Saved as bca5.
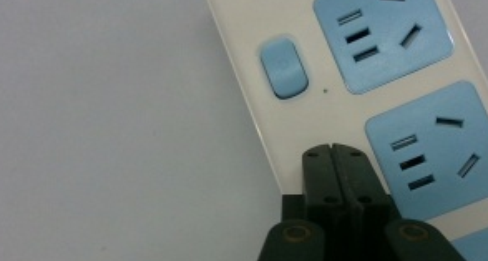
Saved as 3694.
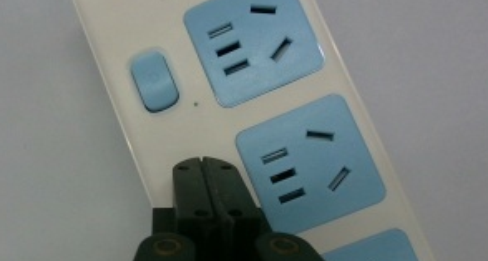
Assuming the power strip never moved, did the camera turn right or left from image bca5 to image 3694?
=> right
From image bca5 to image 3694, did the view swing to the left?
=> no
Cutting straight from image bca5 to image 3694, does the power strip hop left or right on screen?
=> left
